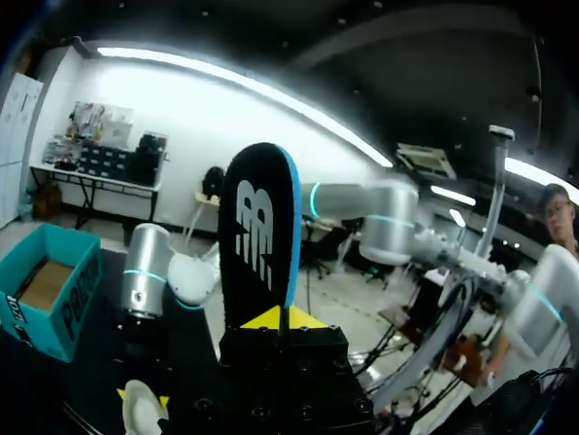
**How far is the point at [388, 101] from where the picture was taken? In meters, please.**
2.855m

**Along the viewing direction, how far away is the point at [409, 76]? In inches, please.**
77.0in

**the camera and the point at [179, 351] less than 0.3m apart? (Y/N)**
N

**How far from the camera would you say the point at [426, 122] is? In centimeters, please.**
276.0cm

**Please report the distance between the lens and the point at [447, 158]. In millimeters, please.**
2550mm

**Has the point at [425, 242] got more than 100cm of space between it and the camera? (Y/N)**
N

